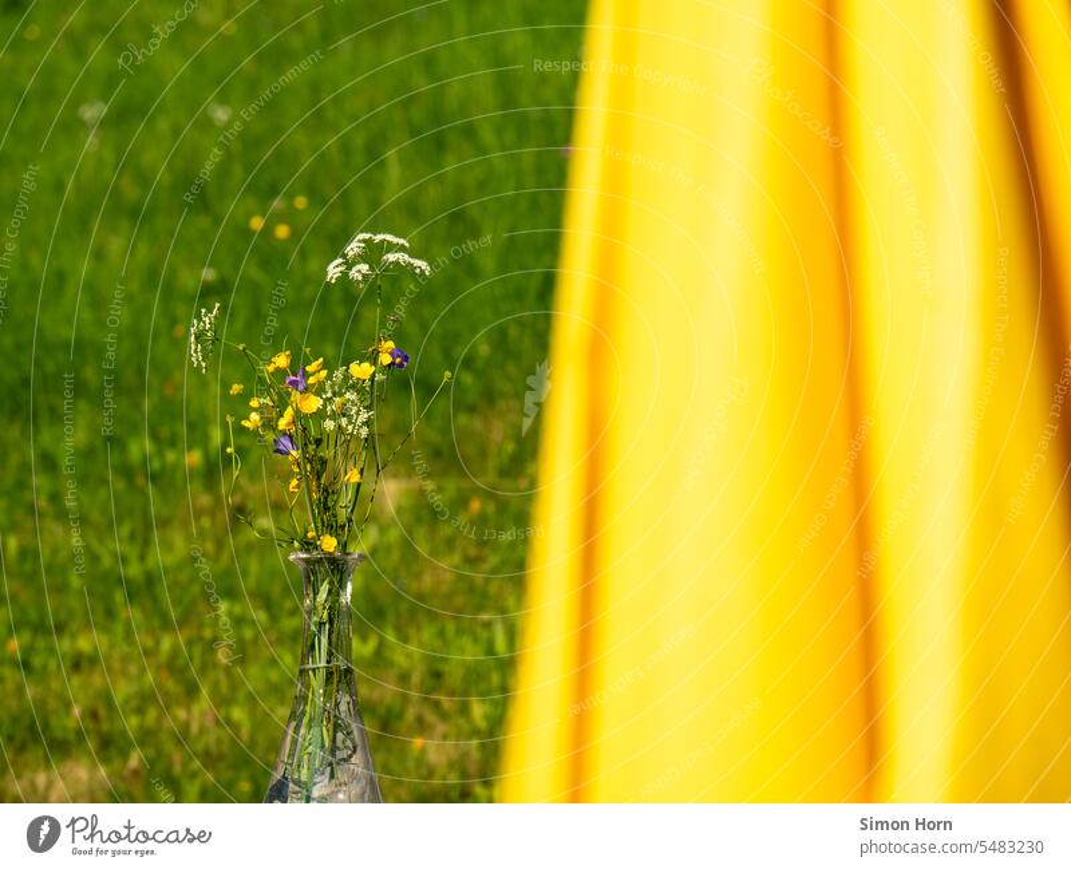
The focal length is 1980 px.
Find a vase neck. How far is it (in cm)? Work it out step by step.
Pixel: (325, 609)
Opposite edges: (325, 668), (327, 556)
Apparent size = sqrt((327 - 325)^2 + (668 - 556)^2) = 112 px
True size: about 6.9 cm
Distance from the camera = focal length * true size / apparent size = 1980 * 6.9 / 112 = 122.0 cm
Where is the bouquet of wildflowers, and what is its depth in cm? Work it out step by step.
Pixel: (323, 510)
Opposite edges: (319, 800), (355, 237)
Apparent size = sqrt((355 - 319)^2 + (800 - 237)^2) = 564 px
True size: about 35.2 cm
Distance from the camera = focal length * true size / apparent size = 1980 * 35.2 / 564 = 123.6 cm
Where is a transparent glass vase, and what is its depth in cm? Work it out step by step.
Pixel: (325, 696)
Opposite edges: (323, 801), (328, 555)
Apparent size = sqrt((328 - 323)^2 + (801 - 555)^2) = 246 px
True size: about 15.2 cm
Distance from the camera = focal length * true size / apparent size = 1980 * 15.2 / 246 = 122.3 cm
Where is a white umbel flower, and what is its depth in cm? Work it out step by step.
Pixel: (204, 338)
Opposite edges: (198, 370), (217, 301)
Apparent size = sqrt((217 - 198)^2 + (370 - 301)^2) = 72 px
True size: about 4.5 cm
Distance from the camera = focal length * true size / apparent size = 1980 * 4.5 / 72 = 123.8 cm
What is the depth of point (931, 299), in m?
1.29
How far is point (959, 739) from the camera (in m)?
1.26
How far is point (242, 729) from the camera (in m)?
1.68
